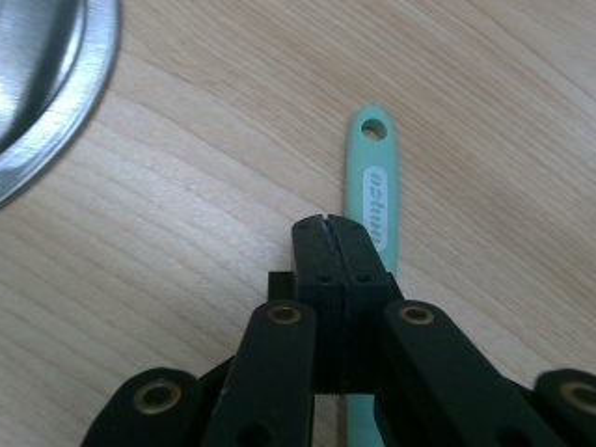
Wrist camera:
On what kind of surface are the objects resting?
A light wood-grain surface.
Tell me how far into the scene point (287, 196) sits, measured from the camera. Report lengths in millimeters.
118
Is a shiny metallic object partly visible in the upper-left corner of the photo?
Yes, it is.
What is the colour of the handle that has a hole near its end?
The handle is mint green.
How far is point (287, 196) located from the mint-green plastic handle at (371, 187), in millimeters?
24
Does the mint-green plastic handle at (371, 187) sit beyond the 81 mm mark from the camera? Yes or no?
yes
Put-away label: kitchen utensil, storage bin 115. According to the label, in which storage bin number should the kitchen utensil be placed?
The kitchen utensil should be placed in storage bin 115.
Which is the closer of the two, point (373, 297) or point (189, 181)?
point (373, 297)
